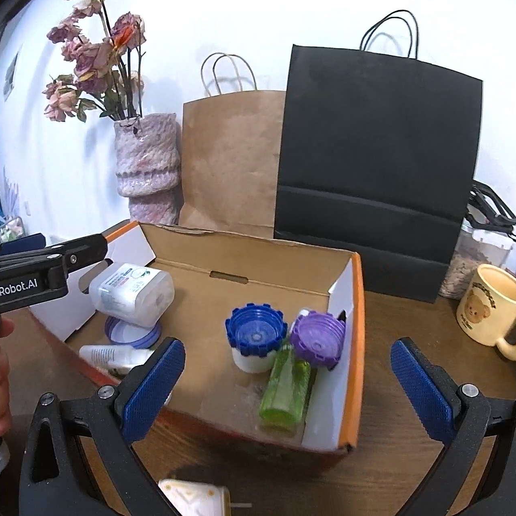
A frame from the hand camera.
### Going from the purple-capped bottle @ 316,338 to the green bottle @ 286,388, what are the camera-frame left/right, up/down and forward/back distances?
0.9 inches to the left, then 1.4 inches down, then 0.8 inches back

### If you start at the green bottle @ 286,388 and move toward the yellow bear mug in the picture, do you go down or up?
Up

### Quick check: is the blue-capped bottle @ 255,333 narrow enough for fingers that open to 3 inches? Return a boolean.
True

